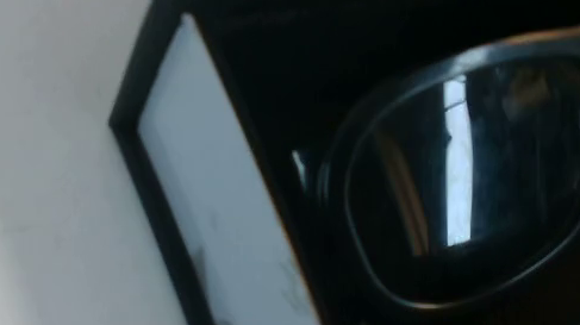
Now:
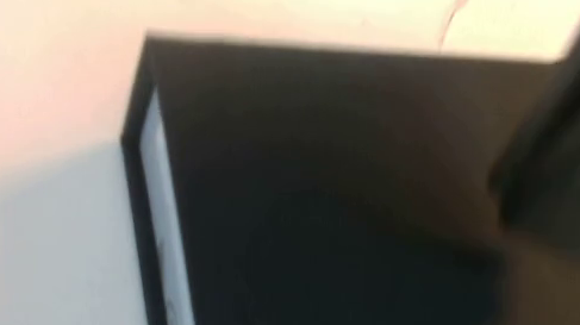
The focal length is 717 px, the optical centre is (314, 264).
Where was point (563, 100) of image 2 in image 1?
moved
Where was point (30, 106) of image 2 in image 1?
out of view
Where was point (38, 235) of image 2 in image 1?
out of view
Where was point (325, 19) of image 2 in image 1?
out of view
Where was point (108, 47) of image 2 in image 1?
out of view
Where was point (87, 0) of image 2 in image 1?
out of view
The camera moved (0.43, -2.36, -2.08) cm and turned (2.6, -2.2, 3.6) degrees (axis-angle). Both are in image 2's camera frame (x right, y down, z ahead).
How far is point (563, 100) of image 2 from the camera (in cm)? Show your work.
Match in image 1: it moved, so can't triangulate
Depth ≈ 9.8 cm
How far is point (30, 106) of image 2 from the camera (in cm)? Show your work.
Match in image 1: out of view, so can't triangulate
Depth ≈ 18.1 cm
